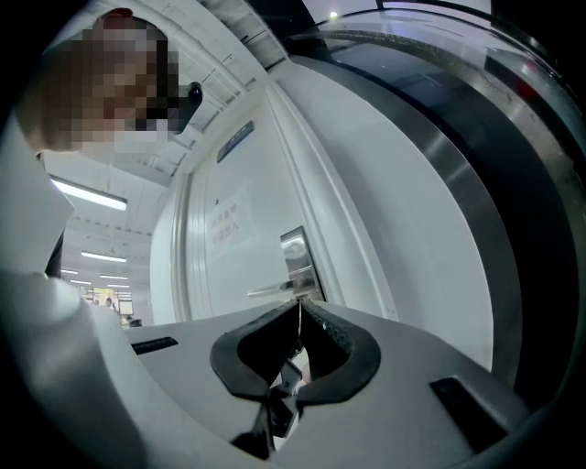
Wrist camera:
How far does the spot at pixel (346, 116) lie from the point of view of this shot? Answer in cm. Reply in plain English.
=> It's roughly 30.1 centimeters from the lens.
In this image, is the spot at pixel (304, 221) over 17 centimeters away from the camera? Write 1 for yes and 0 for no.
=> 1
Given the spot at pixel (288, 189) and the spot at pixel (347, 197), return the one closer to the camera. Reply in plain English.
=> The spot at pixel (347, 197) sits closer.
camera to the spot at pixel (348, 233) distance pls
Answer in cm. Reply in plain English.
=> I'd say 22.3 centimeters.
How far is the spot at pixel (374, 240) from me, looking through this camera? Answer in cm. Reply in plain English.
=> Roughly 22.0 centimeters.
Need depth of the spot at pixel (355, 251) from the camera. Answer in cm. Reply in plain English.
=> 21.2 centimeters, roughly.
